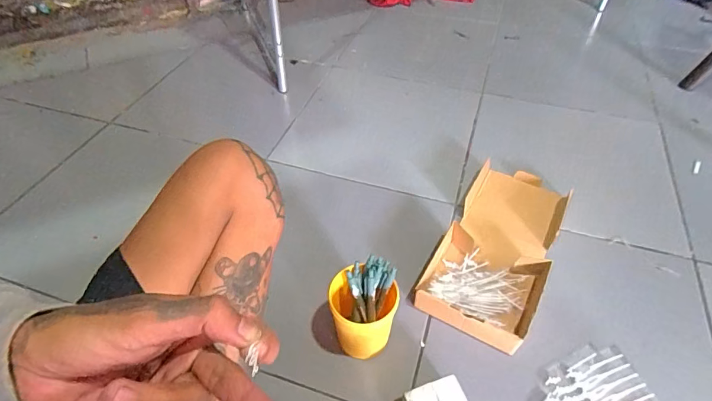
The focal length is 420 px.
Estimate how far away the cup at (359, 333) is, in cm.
57.2
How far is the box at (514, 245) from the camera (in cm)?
72.1
